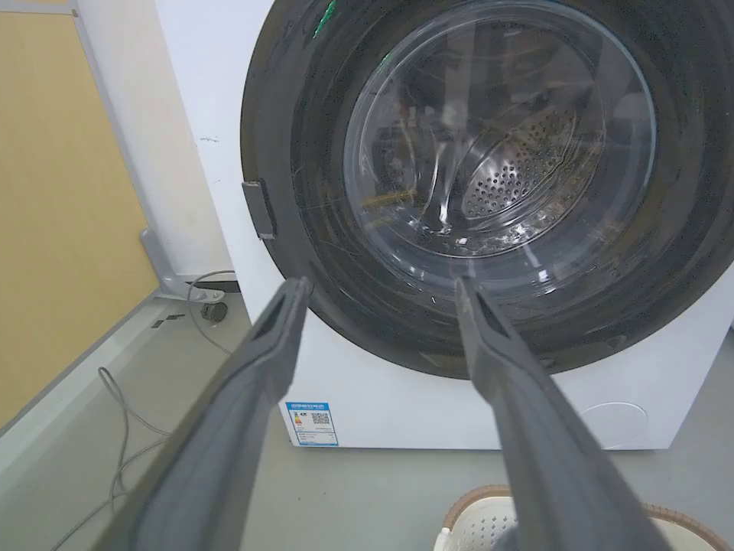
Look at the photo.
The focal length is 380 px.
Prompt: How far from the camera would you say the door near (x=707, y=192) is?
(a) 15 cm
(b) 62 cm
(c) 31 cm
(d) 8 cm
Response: (c) 31 cm

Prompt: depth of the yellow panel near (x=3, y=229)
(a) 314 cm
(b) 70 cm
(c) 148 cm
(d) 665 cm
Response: (b) 70 cm

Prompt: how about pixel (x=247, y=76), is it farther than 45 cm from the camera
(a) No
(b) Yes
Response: (a) No

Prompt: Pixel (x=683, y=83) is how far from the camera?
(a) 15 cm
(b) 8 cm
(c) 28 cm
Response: (c) 28 cm

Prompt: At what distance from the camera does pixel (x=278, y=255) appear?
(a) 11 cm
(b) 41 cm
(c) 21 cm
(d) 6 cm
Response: (b) 41 cm

